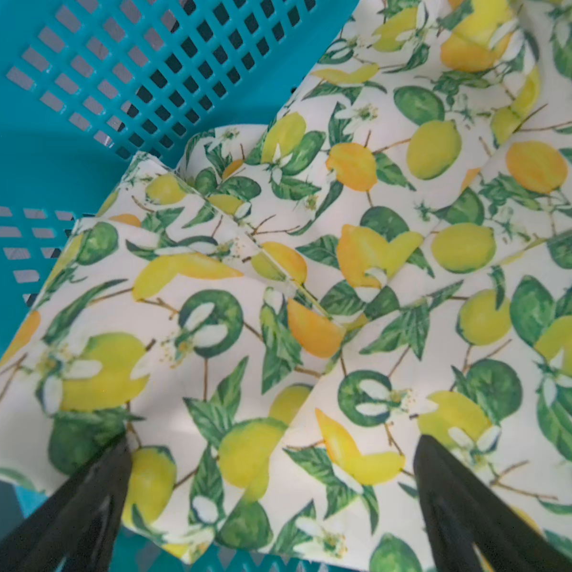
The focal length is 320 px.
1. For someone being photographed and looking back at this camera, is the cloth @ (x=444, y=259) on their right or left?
Left.
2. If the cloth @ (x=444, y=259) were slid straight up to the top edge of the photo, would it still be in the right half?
Yes.
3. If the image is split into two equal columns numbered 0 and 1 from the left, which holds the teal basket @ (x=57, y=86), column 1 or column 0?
Column 0.
